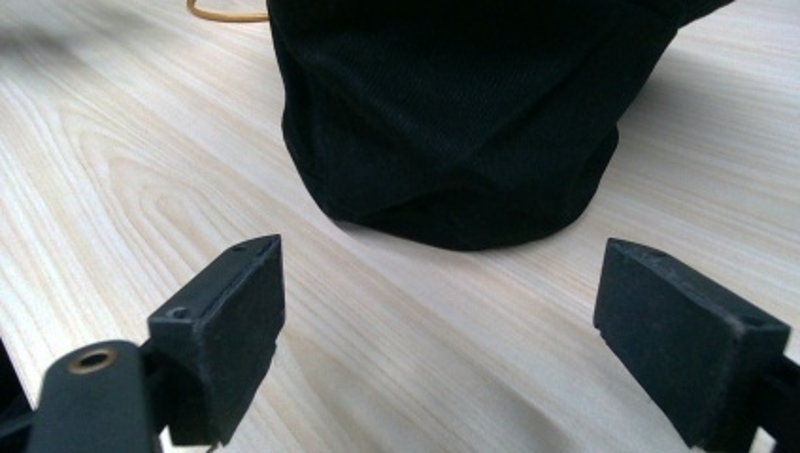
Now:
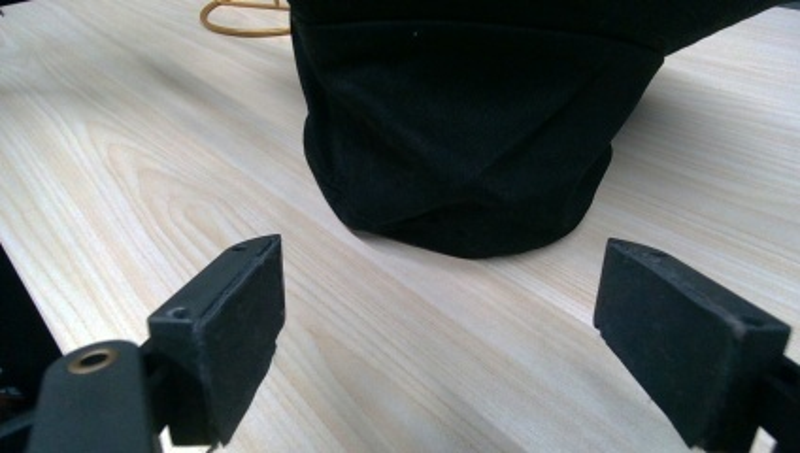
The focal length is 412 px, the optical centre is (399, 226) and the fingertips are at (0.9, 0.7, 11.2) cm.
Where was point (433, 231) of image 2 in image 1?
[421, 221]
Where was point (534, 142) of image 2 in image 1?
[533, 121]
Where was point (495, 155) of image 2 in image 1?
[488, 135]
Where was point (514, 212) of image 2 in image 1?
[510, 199]
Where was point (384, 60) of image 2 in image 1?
[360, 26]
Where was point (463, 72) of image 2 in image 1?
[450, 40]
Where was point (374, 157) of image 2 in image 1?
[355, 139]
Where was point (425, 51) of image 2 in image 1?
[406, 16]
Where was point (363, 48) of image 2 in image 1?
[334, 12]
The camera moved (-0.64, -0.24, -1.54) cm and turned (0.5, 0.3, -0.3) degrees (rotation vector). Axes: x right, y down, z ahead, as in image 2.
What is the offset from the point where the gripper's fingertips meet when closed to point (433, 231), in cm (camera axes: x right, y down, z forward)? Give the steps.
Match in image 1: (421, 221)
Lens distortion: small
Corrected for the turn = (421, 221) rotated by (-0.5, -0.3, 0.3) degrees = (419, 225)
Shift in x = 419 - 433 = -14 px
Pixels from centre = 419 - 399 = 20 px
Depth = (focal length * move right - pixels from centre * move ahead) / shift = (412 * (-0.64) - 20 * (-1.54)) / (-14) = (-263.68 - (-30.8)) / (-14) = -232.88 / (-14) = 16.6 cm
Right of the camera = (x - centre x) * depth / focal length = (433 - 399) * 16.6 / 412 = 1.4 cm
Down from the camera = (y - centre y) * depth / focal length = (231 - 226) * 16.6 / 412 = 0.2 cm
From the fingertips = (right, down, depth) - fingertips = (1.4, 0.2, 16.6) - (0.9, 0.7, 11.2) = (0.5, -0.5, 5.4) cm
Is that point where the fingertips would close? no
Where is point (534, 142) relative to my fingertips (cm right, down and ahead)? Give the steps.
Match in image 1: (533, 121)
Lens distortion: small
Corrected for the turn = (533, 121) rotated by (-0.5, -0.3, 0.3) degrees = (531, 126)
Shift in y = 126 - 142 = -16 px
Pixels from centre = 126 - 226 = -100 px
Depth = (focal length * move down - pixels from centre * move ahead) / shift = (412 * (-0.24) - (-100) * (-1.54)) / (-16) = (-98.88 - 154) / (-16) = -252.88 / (-16) = 15.8 cm
Right of the camera = (x - centre x) * depth / focal length = (534 - 399) * 15.8 / 412 = 5.2 cm
Down from the camera = (y - centre y) * depth / focal length = (142 - 226) * 15.8 / 412 = -3.2 cm
From the fingertips = (right, down, depth) - fingertips = (5.2, -3.2, 15.8) - (0.9, 0.7, 11.2) = (4.3, -3.9, 4.6) cm
Is that point where the fingertips would close? no
